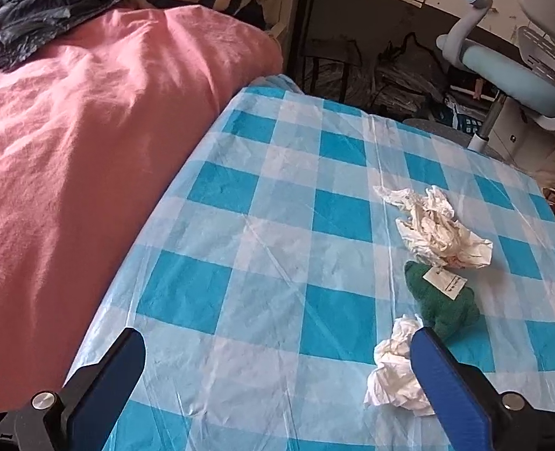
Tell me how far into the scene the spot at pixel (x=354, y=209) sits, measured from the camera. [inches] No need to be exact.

Approximately 12 inches

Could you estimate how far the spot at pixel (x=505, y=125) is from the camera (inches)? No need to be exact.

Approximately 39 inches

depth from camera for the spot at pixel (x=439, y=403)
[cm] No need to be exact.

Approximately 8 centimeters

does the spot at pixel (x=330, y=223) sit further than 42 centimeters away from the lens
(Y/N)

N

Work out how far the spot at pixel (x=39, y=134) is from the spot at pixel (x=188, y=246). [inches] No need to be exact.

Approximately 7 inches

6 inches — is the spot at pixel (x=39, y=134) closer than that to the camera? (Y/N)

N

